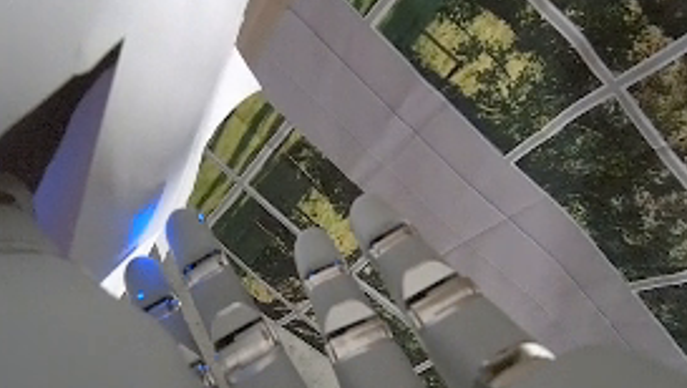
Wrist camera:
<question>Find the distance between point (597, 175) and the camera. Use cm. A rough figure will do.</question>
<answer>63cm</answer>
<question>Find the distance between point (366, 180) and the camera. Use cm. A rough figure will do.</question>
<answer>73cm</answer>
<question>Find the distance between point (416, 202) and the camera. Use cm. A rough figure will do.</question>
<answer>72cm</answer>
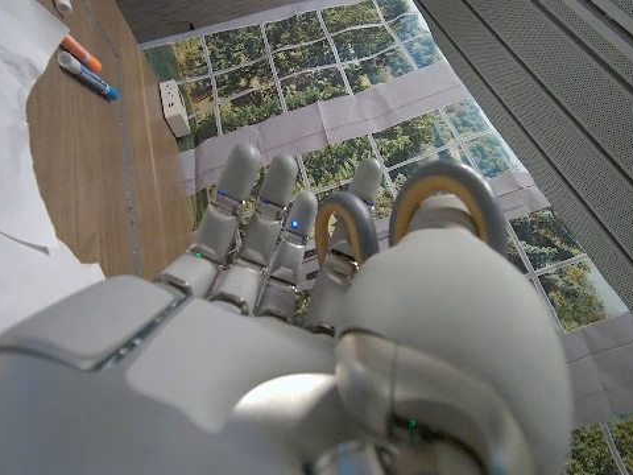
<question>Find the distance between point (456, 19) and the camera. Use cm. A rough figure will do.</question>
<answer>174cm</answer>
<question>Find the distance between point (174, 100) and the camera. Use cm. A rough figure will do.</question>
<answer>84cm</answer>
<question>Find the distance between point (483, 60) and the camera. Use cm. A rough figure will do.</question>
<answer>163cm</answer>
